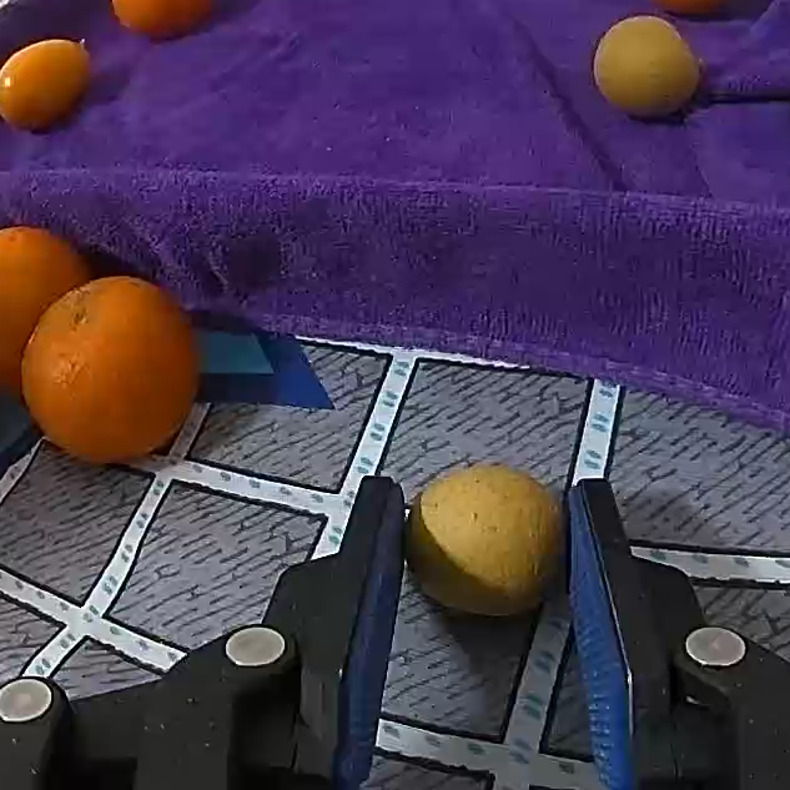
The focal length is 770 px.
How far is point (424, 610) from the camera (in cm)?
12.1
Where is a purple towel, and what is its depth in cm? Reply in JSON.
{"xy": [421, 131], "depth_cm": 20.6}
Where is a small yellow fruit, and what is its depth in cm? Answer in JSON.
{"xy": [486, 539], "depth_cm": 11.0}
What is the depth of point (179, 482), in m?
0.147
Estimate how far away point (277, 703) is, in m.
0.072
